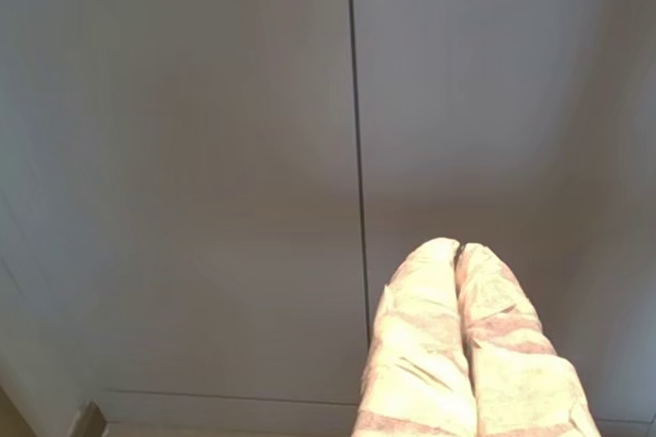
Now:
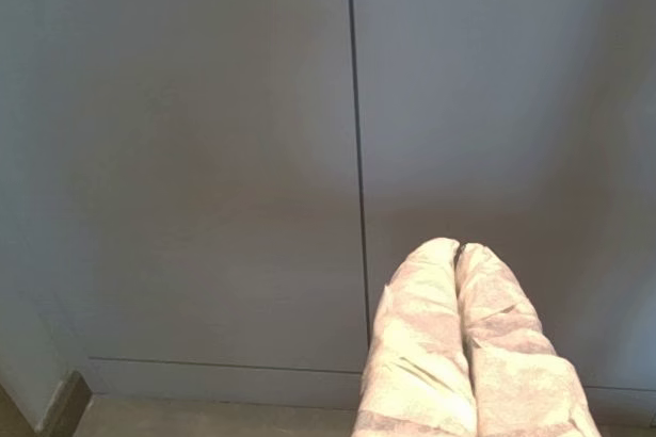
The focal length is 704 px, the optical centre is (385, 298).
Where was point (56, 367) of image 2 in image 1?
[73, 398]
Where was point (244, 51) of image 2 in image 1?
[256, 126]
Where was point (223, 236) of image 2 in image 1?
[234, 283]
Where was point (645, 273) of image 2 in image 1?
[629, 318]
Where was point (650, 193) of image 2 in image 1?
[631, 248]
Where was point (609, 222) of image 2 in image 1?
[594, 273]
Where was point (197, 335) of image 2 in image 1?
[208, 370]
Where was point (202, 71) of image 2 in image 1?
[217, 142]
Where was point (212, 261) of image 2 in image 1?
[223, 306]
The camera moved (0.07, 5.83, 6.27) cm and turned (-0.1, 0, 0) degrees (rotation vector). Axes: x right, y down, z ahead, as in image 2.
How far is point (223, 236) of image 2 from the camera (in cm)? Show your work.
Match in image 1: (234, 283)
Lens distortion: small
Without the rotation = (234, 283) rotated by (0.1, 0, 0) degrees = (234, 282)
Shift in y = 282 - 236 = 46 px
Pixels from centre = 282 - 298 = -16 px
Depth = (focal length * move down - pixels from centre * move ahead) / shift = (704 * 5.83 - (-16) * 6.27) / 46 = (4104.32 - (-100.32)) / 46 = 4204.64 / 46 = 91.4 cm
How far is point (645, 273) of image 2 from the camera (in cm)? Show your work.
Match in image 1: (629, 318)
Lens distortion: small
Without the rotation = (629, 318) rotated by (0.1, 0, 0) degrees = (629, 317)
Shift in y = 317 - 273 = 44 px
Pixels from centre = 317 - 298 = 19 px
Depth = (focal length * move down - pixels from centre * move ahead) / shift = (704 * 5.83 - 19 * 6.27) / 44 = (4104.32 - 119.13) / 44 = 3985.19 / 44 = 90.6 cm
